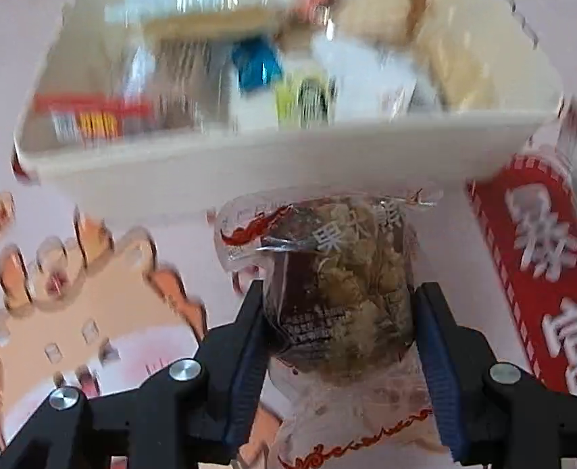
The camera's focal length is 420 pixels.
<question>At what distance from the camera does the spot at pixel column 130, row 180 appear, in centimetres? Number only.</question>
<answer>21.3</answer>
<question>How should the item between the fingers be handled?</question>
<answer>Hold it gently so the crumbly-looking food inside isn't crushed.</answer>
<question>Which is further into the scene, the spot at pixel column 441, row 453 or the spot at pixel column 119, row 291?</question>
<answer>spot at pixel column 119, row 291</answer>
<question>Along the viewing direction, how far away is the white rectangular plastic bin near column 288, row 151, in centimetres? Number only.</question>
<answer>20.4</answer>
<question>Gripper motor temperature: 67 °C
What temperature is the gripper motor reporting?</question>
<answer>67 °C</answer>
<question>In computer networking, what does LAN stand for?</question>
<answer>Local area network</answer>
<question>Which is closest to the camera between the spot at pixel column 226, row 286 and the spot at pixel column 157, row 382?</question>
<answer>spot at pixel column 157, row 382</answer>
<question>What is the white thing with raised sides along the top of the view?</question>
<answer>A white plastic bin</answer>
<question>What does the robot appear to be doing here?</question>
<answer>It seems to be moving a wrapped snack into or out of a bin.</answer>
